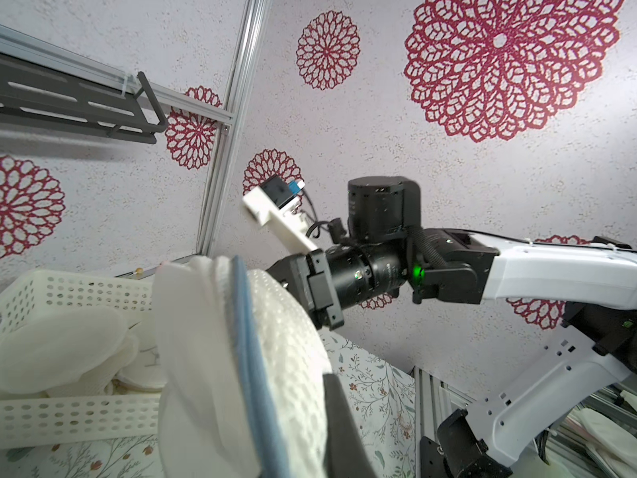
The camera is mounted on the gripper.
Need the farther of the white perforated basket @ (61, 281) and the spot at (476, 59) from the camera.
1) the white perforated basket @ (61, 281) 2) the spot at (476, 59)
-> 2) the spot at (476, 59)
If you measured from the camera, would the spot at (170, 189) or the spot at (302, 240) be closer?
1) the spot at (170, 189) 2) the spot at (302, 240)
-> 2) the spot at (302, 240)
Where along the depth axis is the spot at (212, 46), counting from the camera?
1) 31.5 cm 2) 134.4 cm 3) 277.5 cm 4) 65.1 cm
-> 4) 65.1 cm
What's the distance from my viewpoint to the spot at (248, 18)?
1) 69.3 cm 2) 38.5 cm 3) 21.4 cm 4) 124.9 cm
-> 1) 69.3 cm
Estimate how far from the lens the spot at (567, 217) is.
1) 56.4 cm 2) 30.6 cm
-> 1) 56.4 cm
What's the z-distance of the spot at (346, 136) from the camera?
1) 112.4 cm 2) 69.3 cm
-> 2) 69.3 cm
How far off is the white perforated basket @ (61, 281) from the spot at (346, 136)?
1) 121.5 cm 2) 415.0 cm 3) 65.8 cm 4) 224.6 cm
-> 3) 65.8 cm
